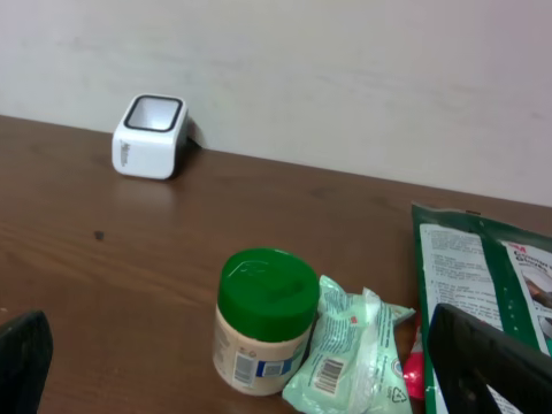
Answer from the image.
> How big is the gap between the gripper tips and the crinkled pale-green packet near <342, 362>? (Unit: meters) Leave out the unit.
0.193
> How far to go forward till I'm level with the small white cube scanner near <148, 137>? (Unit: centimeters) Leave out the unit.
42.3
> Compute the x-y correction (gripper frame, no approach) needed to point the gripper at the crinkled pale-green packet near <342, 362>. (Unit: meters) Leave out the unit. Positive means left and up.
-0.074, -0.135
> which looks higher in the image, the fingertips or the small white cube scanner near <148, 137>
the small white cube scanner near <148, 137>
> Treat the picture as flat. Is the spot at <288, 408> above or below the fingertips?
below
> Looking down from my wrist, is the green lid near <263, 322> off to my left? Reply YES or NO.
NO
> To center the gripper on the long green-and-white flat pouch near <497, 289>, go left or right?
right
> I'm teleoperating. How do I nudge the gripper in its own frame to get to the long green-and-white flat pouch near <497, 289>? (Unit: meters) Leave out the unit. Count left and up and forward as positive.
-0.207, -0.111, 0.168
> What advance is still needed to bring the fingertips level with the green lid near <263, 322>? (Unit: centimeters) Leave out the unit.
9.9
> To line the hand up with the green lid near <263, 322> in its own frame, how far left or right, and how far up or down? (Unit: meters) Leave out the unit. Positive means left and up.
-0.017, -0.082
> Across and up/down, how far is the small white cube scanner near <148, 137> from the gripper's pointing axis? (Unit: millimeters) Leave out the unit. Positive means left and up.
119, -54
